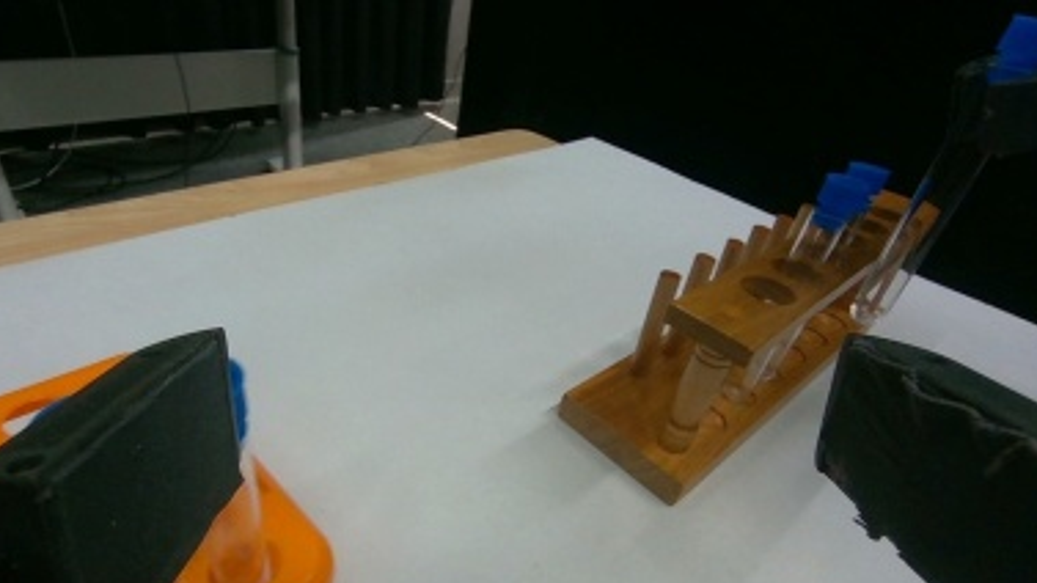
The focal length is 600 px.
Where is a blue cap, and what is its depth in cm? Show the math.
Position in the image: (845, 199)
Edge pixels: (835, 229), (848, 178)
Size in the image = sqrt((848 - 835)^2 + (229 - 178)^2) = 53 px
Real size ≈ 2.0 cm
Depth = focal length * real size / size in the image = 600 * 2.0 / 53 = 22.6 cm
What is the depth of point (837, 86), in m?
0.866
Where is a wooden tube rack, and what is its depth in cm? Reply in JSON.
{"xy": [694, 422], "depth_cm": 25.0}
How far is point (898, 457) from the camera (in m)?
0.071
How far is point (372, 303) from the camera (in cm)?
34.5
